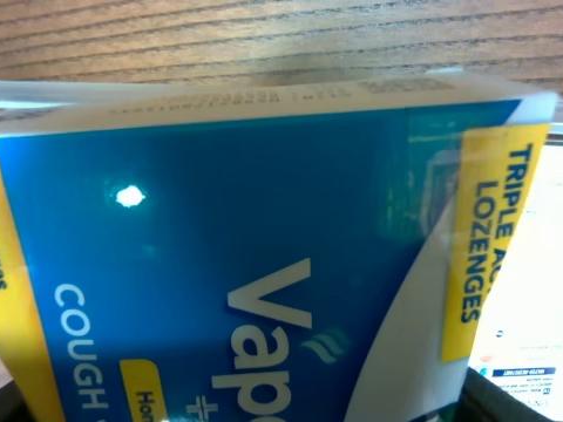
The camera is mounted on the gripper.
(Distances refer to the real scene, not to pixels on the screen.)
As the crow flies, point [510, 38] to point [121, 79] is 17cm.
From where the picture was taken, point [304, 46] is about 17cm away.
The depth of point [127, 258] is 5cm.
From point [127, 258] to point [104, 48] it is 16cm.
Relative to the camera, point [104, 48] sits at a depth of 17cm.
